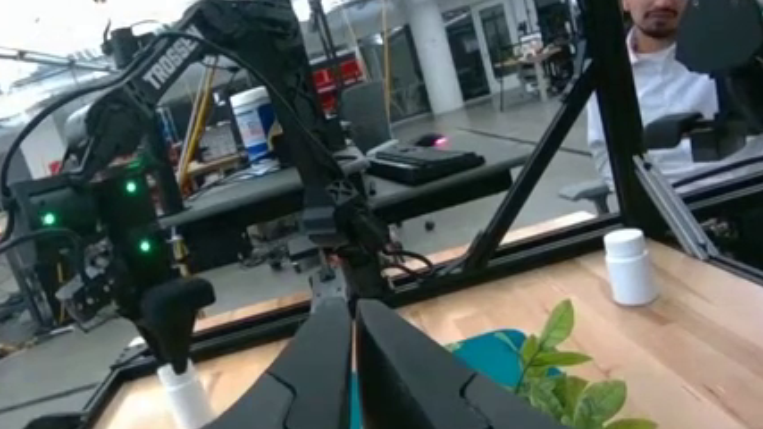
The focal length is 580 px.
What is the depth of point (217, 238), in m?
1.256
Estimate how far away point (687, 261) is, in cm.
65.5
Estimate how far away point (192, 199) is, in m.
1.396
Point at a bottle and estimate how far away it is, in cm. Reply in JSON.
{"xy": [626, 254], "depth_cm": 61.0}
